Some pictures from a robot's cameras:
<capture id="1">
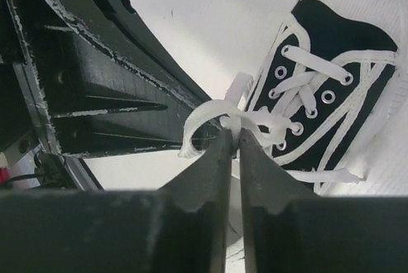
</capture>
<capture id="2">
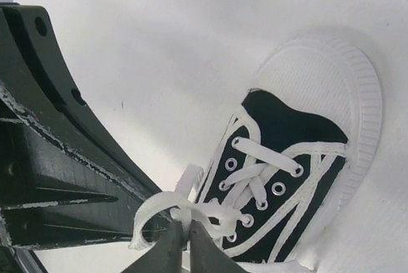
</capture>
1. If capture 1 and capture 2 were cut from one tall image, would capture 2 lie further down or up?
up
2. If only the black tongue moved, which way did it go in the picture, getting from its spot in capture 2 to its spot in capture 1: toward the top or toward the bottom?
toward the top
